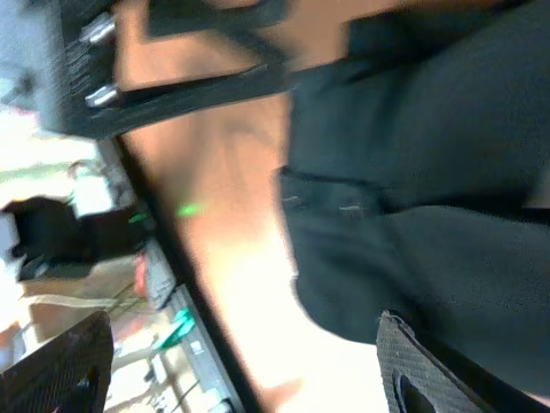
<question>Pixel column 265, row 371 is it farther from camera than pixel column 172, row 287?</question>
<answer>No.</answer>
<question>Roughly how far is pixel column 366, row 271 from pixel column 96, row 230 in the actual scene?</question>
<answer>13.0 in.</answer>
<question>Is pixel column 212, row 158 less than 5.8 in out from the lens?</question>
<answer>No.</answer>
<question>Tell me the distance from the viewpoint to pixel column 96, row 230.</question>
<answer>16.4 in.</answer>
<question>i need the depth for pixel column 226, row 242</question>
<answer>14.4 in.</answer>
